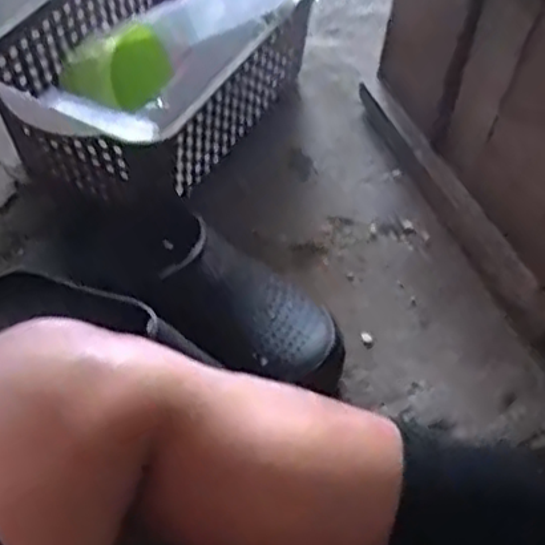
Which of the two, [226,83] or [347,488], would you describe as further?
[226,83]

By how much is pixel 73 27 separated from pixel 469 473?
580 mm

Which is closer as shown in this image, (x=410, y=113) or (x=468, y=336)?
(x=468, y=336)

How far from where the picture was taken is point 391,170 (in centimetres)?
84.2

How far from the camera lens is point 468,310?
2.407 feet

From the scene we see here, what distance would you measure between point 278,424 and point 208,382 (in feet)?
0.170

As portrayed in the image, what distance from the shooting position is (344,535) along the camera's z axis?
52.8 centimetres

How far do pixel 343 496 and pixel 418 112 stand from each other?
1.399 ft

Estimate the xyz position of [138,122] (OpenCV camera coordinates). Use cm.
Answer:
(-11.2, -12.5, 68.7)

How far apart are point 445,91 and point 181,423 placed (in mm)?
436

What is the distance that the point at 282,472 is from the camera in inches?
20.30

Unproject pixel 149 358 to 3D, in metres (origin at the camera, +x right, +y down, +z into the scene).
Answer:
(-0.079, 0.055, 0.522)

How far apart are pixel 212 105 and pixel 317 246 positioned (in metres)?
0.164

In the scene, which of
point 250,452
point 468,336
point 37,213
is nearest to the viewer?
point 250,452

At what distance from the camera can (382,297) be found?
749mm

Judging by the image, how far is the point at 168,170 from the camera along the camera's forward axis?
73.6cm

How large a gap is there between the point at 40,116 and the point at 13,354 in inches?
11.91

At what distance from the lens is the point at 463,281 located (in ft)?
2.474

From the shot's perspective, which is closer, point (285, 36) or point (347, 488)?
point (347, 488)

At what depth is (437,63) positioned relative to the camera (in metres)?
0.768

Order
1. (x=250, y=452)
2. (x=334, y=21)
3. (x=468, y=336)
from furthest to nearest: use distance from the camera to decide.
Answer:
(x=334, y=21) > (x=468, y=336) > (x=250, y=452)

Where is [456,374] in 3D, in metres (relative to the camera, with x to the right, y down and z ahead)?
(0.156, 0.087, 0.700)

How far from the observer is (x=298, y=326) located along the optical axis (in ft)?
2.165
